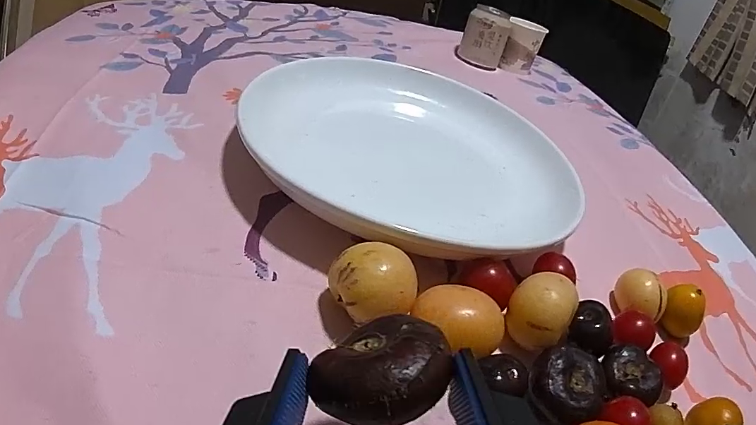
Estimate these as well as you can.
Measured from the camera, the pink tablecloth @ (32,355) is 14 centimeters away.
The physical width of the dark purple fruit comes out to 4 centimeters.
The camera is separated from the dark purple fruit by 11 centimeters.
